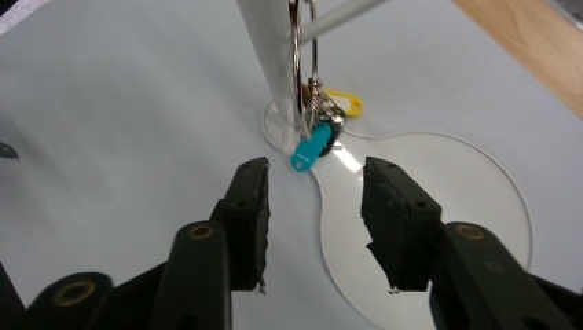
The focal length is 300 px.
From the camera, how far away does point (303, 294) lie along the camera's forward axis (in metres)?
0.260

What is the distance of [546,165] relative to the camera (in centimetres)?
25.5

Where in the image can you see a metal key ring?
(303, 62)

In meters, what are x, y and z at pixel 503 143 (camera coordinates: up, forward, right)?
(0.018, 0.262, 0.188)

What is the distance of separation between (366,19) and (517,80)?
0.490 ft

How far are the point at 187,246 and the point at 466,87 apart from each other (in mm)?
292

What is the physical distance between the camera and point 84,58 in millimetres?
318

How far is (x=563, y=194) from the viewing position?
25.1 cm

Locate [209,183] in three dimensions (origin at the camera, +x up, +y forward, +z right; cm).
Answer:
(-1.8, 28.4, -7.7)

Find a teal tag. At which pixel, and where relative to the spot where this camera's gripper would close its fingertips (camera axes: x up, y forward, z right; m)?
[311,153], offset (0.016, 0.145, 0.009)

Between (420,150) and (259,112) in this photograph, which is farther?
(259,112)

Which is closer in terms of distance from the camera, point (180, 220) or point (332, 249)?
point (332, 249)

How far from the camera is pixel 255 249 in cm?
7.5

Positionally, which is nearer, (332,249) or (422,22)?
(332,249)

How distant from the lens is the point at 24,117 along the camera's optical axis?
315 millimetres

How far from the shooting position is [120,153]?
297mm

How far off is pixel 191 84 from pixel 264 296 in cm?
21.5

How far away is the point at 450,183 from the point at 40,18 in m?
0.459

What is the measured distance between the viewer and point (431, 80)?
277 millimetres

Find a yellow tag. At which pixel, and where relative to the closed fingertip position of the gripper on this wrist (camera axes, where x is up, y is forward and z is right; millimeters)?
[345,103], offset (63, 165, 42)
